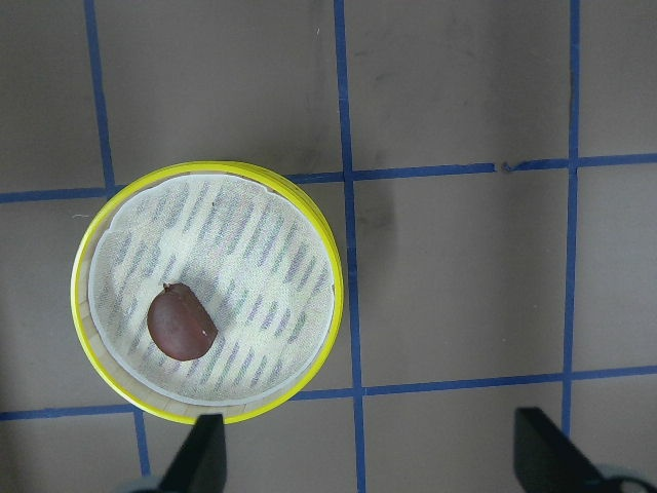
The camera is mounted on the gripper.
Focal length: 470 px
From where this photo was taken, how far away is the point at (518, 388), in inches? 21.2
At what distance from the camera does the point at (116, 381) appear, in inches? 15.7
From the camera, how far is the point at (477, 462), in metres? 0.553
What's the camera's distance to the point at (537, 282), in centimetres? 52.0
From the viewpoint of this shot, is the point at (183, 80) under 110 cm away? yes
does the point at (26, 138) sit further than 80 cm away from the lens no
